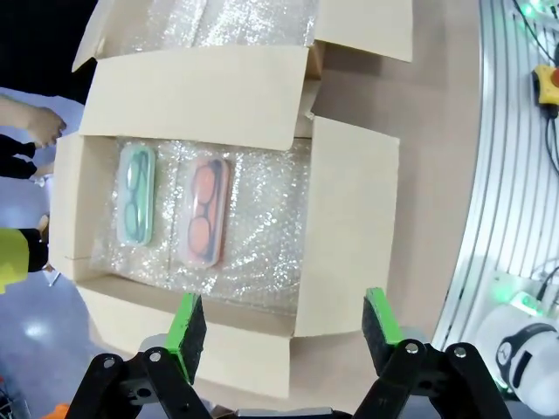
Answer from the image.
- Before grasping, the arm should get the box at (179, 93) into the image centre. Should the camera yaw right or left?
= left
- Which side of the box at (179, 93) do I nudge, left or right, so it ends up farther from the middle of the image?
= right
